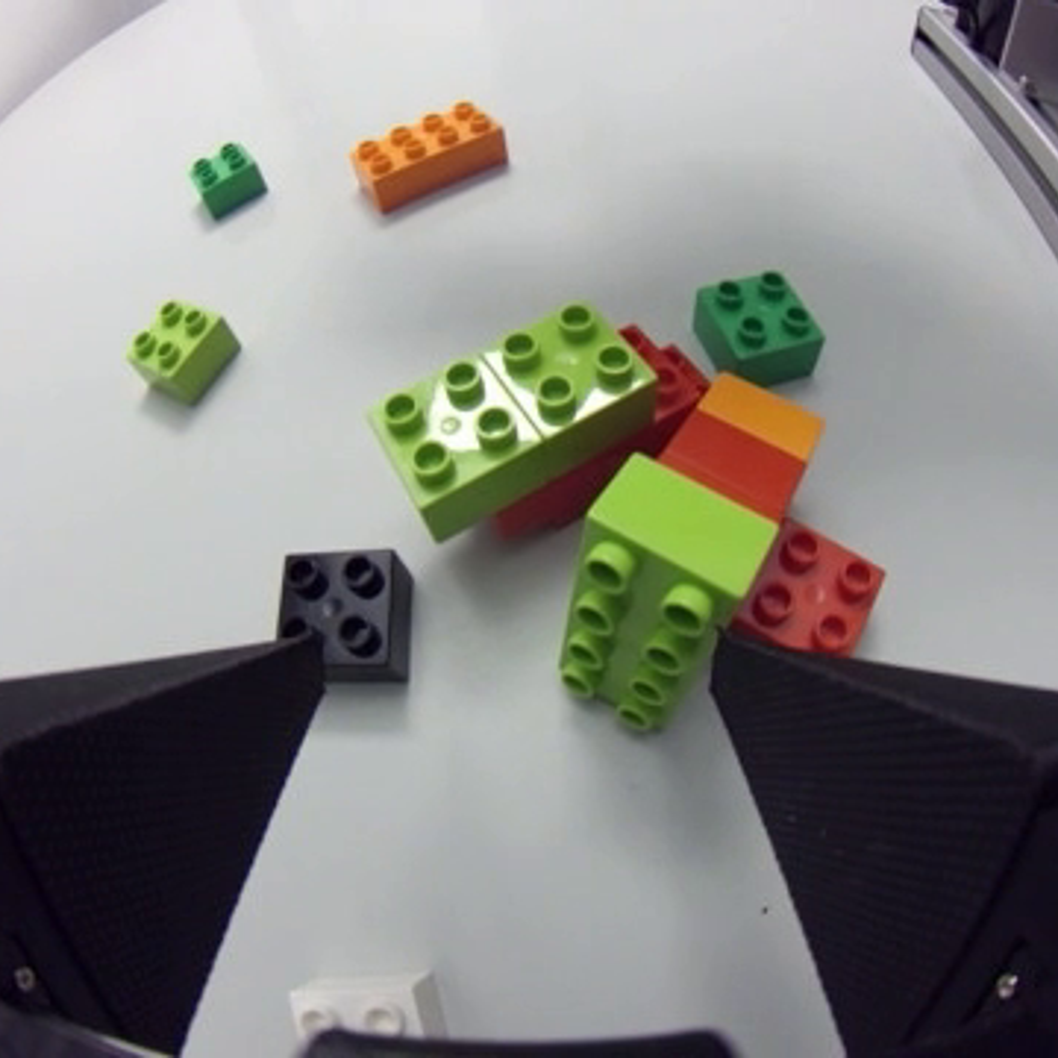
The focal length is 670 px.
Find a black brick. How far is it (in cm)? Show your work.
Pixel: (348, 612)
Edge pixels: (342, 680), (348, 551)
Size in pixels = √((348 − 342)² + (680 − 551)²) = 129 px
Real size ≈ 3.3 cm
Depth = focal length × real size ÷ size in pixels = 670 × 3.3 ÷ 129 = 17.1 cm
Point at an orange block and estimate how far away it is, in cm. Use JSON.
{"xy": [747, 442], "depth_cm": 15.4}
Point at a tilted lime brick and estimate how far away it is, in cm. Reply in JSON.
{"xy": [650, 589], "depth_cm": 11.9}
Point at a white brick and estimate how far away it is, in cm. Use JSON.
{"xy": [371, 1009], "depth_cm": 11.1}
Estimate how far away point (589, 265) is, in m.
0.24
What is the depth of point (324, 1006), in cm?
11.3
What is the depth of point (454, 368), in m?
0.15
